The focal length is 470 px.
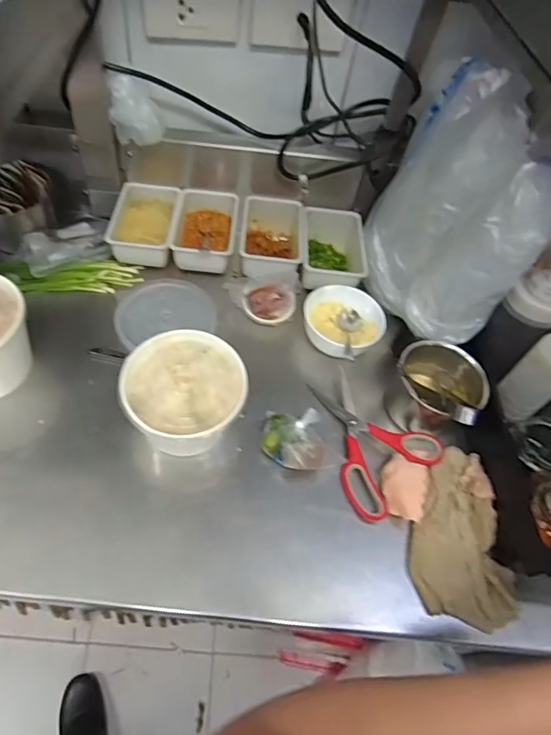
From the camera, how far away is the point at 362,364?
0.697m

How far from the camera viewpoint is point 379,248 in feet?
2.211

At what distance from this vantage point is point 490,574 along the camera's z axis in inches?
20.92

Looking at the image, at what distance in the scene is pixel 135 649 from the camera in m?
1.166

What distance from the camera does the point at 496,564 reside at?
54.0cm

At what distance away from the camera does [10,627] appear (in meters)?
1.143

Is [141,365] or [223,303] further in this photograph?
[223,303]

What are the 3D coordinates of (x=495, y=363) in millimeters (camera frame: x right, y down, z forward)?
(256, -9, 585)

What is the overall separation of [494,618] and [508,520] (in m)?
0.095

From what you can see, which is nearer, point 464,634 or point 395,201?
point 464,634

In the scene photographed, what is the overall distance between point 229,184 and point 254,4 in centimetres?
29.1

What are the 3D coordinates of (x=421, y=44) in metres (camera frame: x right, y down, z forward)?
(0.169, -0.381, 0.533)

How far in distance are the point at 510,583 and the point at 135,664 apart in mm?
974

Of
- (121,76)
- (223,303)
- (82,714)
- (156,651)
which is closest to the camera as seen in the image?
(121,76)

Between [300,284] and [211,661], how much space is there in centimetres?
97.9

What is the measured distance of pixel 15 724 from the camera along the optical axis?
42.60 inches

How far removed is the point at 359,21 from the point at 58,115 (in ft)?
1.454

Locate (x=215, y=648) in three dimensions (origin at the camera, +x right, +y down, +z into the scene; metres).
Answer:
(-0.153, 0.674, 1.207)

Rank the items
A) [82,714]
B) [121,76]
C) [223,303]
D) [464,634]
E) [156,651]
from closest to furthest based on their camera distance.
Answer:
[464,634]
[121,76]
[223,303]
[82,714]
[156,651]

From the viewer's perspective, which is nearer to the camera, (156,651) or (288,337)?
(288,337)

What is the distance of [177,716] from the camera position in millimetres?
1138

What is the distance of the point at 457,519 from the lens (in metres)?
0.540

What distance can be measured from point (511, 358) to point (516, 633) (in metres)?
0.275
